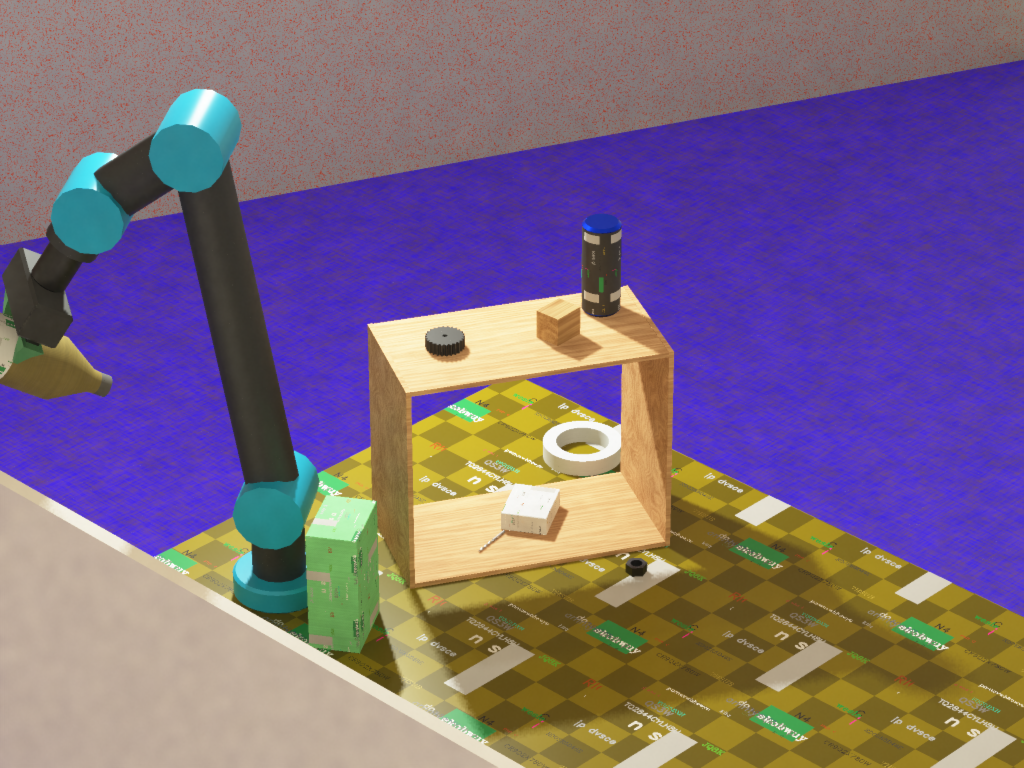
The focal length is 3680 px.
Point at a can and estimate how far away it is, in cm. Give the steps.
Pixel: (601, 265)
Edge pixels: (600, 316), (602, 214)
Size in the image = √((602 - 600)² + (316 - 214)²) = 102 px
True size ≈ 14.0 cm
Distance = focal length · true size / size in the image = 3680 · 14.0 / 102 = 505.1 cm
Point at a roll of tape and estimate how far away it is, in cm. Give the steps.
Pixel: (578, 461)
Edge pixels: (543, 448), (620, 448)
Size in the image = 620 - 543 = 77 px
True size ≈ 10.9 cm
Distance = focal length · true size / size in the image = 3680 · 10.9 / 77 = 520.9 cm
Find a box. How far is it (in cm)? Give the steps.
Pixel: (530, 509)
Edge pixels: (505, 505), (556, 512)
Size in the image = √((556 - 505)² + (512 - 505)²) = 51 px
True size ≈ 7.2 cm
Distance = focal length · true size / size in the image = 3680 · 7.2 / 51 = 519.5 cm
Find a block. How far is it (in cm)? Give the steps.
Pixel: (558, 322)
Edge pixels: (558, 299), (558, 345)
Size in the image = 345 - 299 = 46 px
True size ≈ 6.4 cm
Distance = focal length · true size / size in the image = 3680 · 6.4 / 46 = 512.0 cm
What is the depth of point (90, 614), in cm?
450.5
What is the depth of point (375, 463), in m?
5.03
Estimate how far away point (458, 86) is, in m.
7.69
